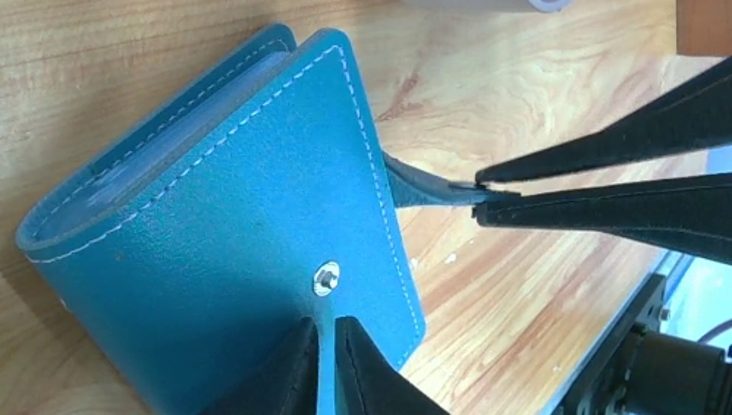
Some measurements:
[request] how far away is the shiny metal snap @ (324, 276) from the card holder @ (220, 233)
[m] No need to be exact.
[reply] Approx. 0.03m.
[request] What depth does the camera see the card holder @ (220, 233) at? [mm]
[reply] Approx. 116mm.
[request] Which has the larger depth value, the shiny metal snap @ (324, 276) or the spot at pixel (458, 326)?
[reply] The spot at pixel (458, 326).
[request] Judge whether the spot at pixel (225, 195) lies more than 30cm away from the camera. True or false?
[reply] False.
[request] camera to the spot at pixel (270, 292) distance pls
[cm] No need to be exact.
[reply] Approx. 13cm.
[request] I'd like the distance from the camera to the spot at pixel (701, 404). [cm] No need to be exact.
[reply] Approx. 42cm.
